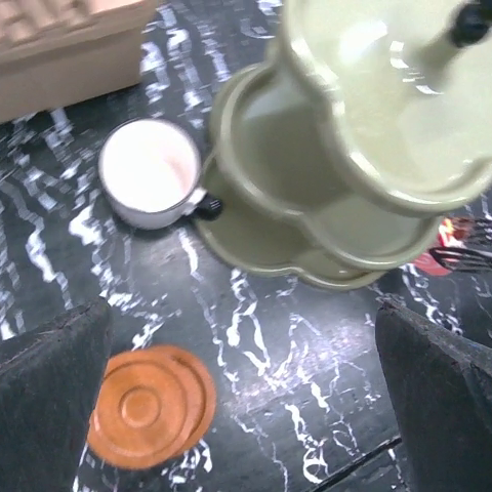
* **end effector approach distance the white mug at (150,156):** 0.231 meters.
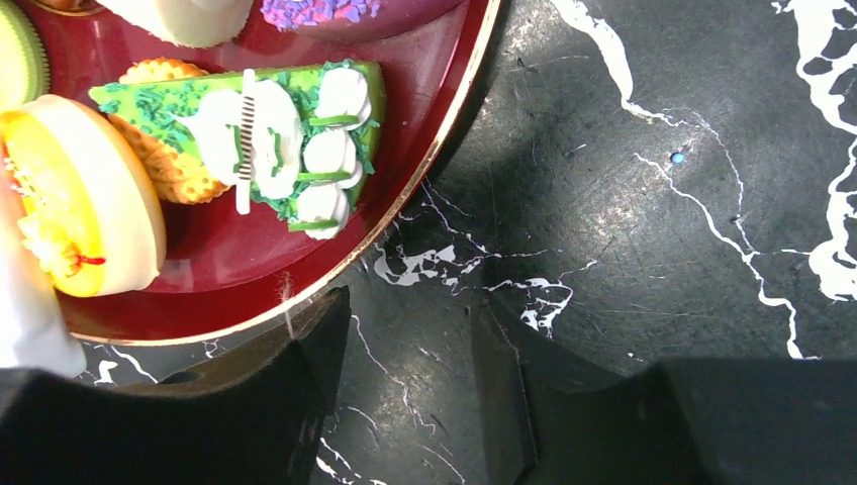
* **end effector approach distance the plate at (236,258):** 0.025 meters.
